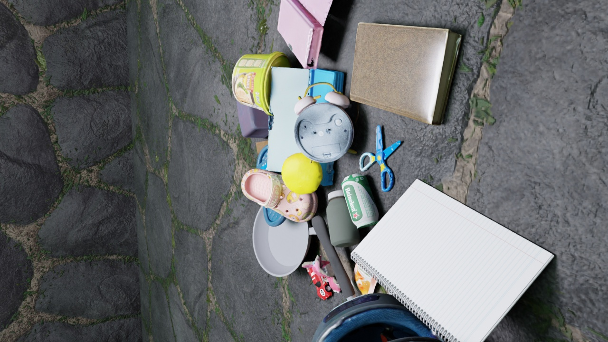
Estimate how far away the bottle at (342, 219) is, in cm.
88.3
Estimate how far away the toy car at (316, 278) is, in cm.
102.5
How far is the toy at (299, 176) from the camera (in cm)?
93.5
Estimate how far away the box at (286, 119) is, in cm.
96.4
